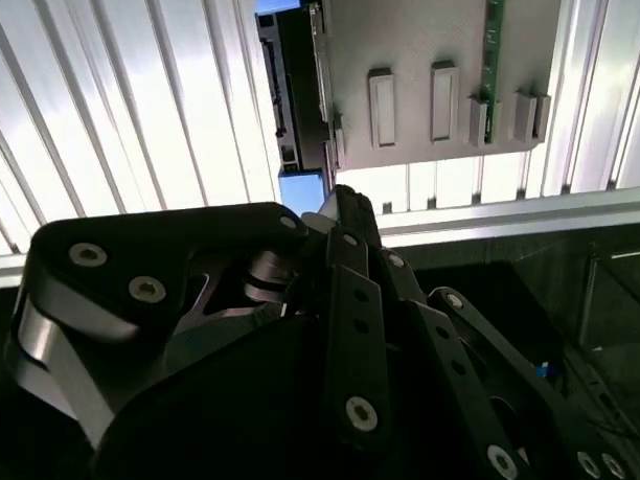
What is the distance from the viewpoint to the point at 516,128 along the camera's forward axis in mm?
323

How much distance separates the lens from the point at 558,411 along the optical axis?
0.300ft

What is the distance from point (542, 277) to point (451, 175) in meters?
1.18

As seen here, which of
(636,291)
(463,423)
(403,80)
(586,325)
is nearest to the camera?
(463,423)

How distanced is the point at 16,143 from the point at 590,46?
46.0 centimetres

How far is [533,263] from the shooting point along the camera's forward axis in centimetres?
132.1

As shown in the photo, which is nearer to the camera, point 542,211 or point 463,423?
point 463,423

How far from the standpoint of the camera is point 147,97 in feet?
1.06

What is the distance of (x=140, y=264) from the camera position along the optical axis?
0.08 metres

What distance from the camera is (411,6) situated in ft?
0.93

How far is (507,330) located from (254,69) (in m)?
1.00

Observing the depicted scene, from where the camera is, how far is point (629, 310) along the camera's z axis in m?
1.29

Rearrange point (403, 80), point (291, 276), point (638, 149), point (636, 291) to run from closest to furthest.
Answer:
point (291, 276)
point (403, 80)
point (638, 149)
point (636, 291)

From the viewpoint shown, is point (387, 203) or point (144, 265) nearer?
point (144, 265)

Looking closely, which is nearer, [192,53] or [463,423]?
[463,423]

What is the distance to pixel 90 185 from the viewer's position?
0.36 m

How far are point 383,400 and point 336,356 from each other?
0.01 m

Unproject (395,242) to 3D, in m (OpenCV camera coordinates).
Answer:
(0.071, 0.002, 0.390)

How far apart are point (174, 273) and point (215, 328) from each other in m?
0.02

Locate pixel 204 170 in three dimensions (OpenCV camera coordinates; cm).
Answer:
(-10.0, -5.9, 35.6)

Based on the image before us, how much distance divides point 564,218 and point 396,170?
16.3 centimetres

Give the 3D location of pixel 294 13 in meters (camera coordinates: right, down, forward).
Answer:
(-0.010, -0.088, 0.159)

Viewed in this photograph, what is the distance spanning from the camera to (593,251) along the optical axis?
122.4cm
